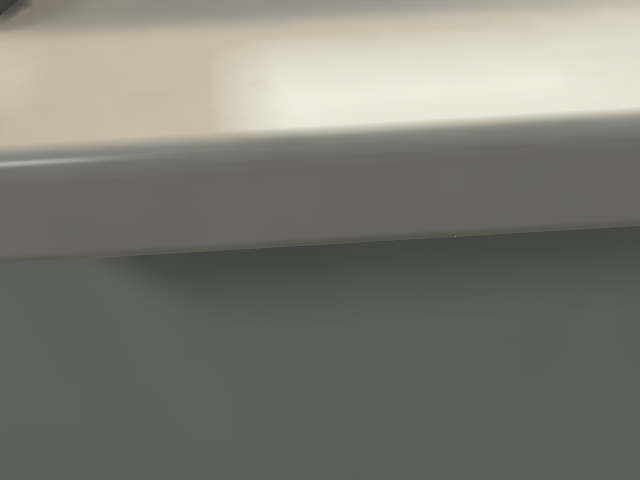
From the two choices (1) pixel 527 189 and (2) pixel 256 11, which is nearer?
(1) pixel 527 189

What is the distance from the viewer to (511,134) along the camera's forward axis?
0.098 meters

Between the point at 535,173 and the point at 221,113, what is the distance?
65 millimetres

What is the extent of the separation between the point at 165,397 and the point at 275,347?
73mm

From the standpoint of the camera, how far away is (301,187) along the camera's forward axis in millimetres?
103

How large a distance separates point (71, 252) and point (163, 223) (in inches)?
0.92

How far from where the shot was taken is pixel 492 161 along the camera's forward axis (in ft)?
0.330

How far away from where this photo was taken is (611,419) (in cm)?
30.4

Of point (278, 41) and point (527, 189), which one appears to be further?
point (278, 41)

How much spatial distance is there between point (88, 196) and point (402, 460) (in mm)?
292

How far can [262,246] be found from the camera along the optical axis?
0.377 feet

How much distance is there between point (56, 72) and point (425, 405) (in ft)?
0.791

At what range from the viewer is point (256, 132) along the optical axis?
10.0 cm

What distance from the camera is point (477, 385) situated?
27.2 cm

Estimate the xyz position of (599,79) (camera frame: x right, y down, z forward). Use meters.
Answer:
(0.060, -0.034, 0.109)

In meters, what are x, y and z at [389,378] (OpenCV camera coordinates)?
(0.036, 0.071, 0.264)

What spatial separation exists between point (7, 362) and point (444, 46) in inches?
9.33

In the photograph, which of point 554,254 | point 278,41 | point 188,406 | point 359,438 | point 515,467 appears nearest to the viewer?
point 278,41

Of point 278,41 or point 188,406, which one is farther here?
point 188,406

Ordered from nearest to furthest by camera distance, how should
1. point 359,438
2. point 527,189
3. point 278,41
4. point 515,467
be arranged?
point 527,189 → point 278,41 → point 359,438 → point 515,467

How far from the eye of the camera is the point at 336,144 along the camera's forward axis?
9.8 cm

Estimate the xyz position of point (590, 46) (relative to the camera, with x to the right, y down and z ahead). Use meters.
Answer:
(0.064, -0.046, 0.121)

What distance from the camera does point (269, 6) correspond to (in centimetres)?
15.1
